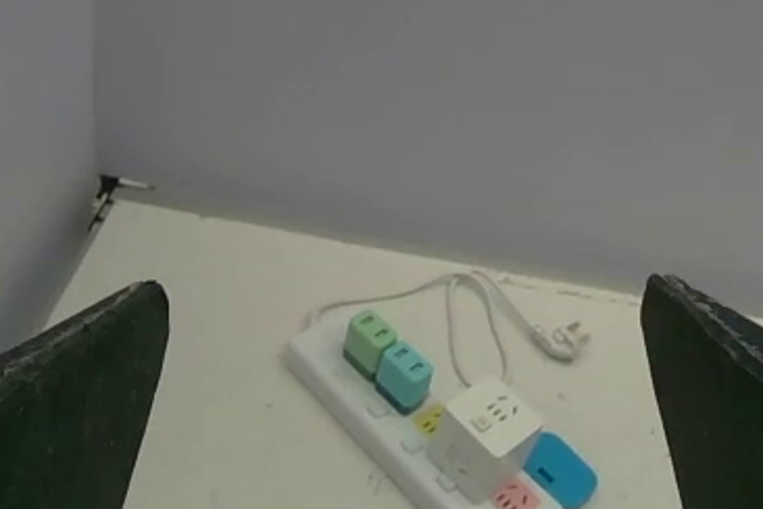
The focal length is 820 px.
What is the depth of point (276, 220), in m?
0.901
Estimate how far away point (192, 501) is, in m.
0.601
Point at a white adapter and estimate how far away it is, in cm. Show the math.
Location: (486, 434)
Opposite edges: (447, 473), (520, 399)
Size in pixels = √((520 - 447)² + (473 - 399)²) = 104 px
Physical size ≈ 8.0 cm
Depth = focal length × physical size / size in pixels = 820 × 8.0 / 104 = 63.1 cm
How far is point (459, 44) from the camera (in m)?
0.790
